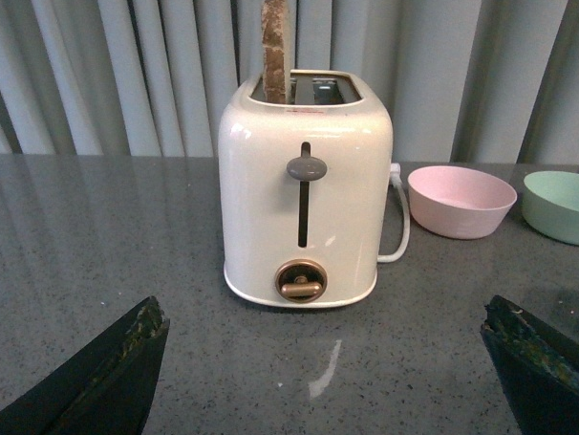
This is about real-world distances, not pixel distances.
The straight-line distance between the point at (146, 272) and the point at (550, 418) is 0.340 metres.
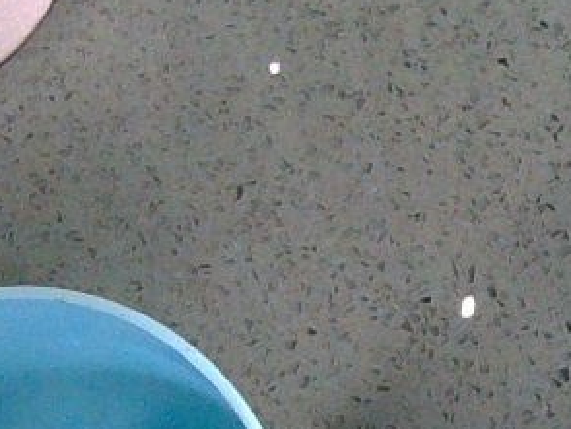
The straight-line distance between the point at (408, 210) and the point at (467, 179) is 0.016 metres.
